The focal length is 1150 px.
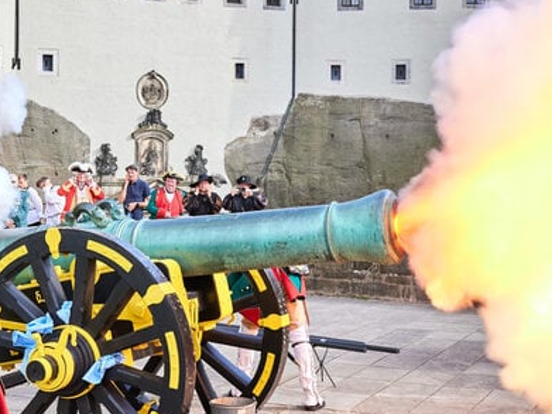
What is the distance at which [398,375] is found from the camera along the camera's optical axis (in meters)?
10.5

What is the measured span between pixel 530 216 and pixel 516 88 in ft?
2.24

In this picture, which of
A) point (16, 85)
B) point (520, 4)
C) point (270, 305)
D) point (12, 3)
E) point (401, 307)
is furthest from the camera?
point (12, 3)

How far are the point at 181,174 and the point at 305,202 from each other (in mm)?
4301

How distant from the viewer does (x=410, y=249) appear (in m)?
6.12

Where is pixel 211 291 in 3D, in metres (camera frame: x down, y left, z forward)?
(0.51, 0.39, 6.98)

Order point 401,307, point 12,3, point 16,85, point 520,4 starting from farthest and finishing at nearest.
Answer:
point 12,3 → point 401,307 → point 16,85 → point 520,4

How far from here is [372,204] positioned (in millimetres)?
5989

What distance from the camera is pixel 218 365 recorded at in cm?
787

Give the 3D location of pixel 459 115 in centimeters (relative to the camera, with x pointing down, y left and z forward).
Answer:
(-48, -96, 619)

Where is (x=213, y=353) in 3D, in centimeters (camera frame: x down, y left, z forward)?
(101, 43, 793)

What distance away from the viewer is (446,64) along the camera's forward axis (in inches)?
242

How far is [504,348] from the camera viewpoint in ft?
21.7

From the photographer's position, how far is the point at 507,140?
6104mm

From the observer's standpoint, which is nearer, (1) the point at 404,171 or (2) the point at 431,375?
(2) the point at 431,375

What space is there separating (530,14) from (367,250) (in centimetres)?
145

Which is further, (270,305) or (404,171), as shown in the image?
(404,171)

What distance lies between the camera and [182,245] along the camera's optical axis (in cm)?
648

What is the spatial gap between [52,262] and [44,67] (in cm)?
3057

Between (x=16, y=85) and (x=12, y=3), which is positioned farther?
(x=12, y=3)

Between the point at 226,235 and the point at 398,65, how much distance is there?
3468cm

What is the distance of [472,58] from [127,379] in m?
2.49

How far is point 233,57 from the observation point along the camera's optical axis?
130 ft
